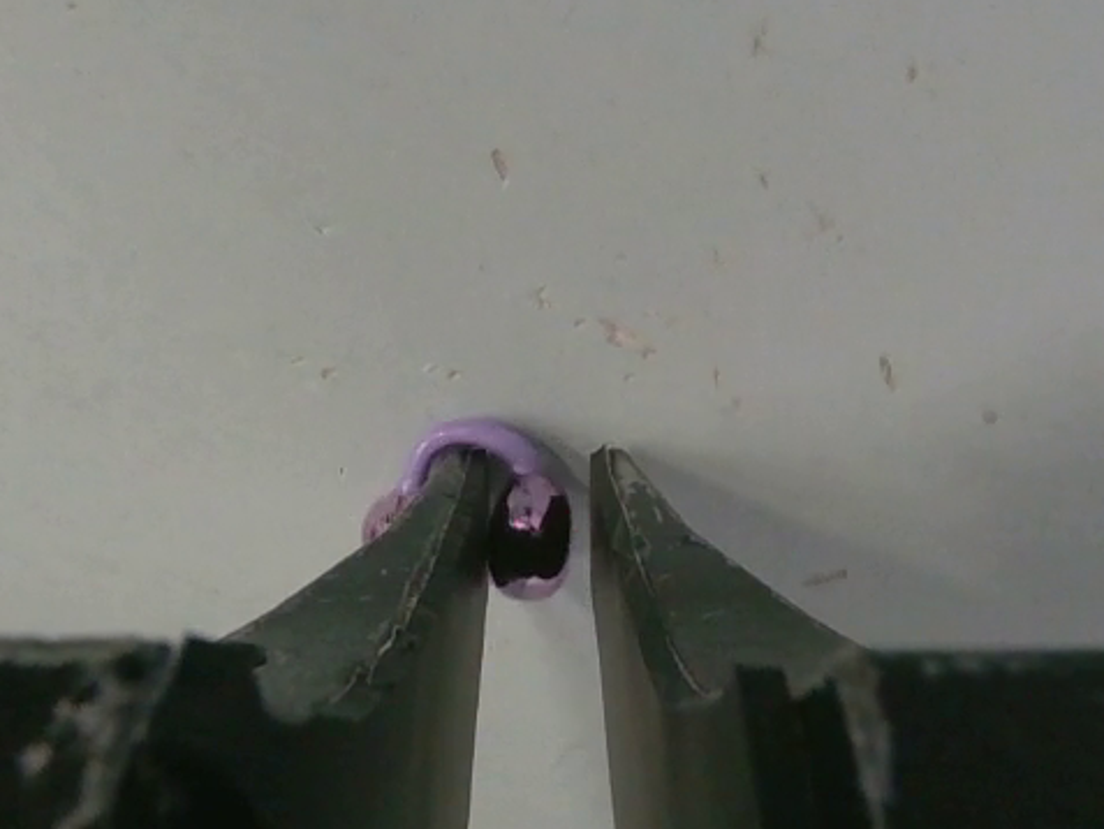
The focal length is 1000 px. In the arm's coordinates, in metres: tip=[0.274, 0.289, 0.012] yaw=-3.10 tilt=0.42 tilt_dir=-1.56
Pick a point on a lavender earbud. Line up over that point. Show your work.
Lavender earbud: at (535, 503)
Spot straight below the gripper: (537, 466)
Offset right in the picture ≈ 0.000 m
Offset up in the picture ≈ -0.003 m
Picture right, in the arm's axes = (cos(yaw), sin(yaw)) = (cos(-3.10), sin(-3.10)) = (-0.999, -0.042)
Picture up, in the arm's axes = (-sin(yaw), cos(yaw)) = (0.042, -0.999)
Move = offset right * picture right + offset up * picture up = 0.000 * (-0.999, -0.042) + (-0.003) * (0.042, -0.999) = (0.000, 0.003) m
New position = tip + move = (0.274, 0.289) + (0.000, 0.003) = (0.274, 0.292) m
Length of the move = sqrt(0.000^2 + 0.003^2) = 0.003 m
Lined up before moving (within 0.02 m)? 0.003 < 0.02, so yes
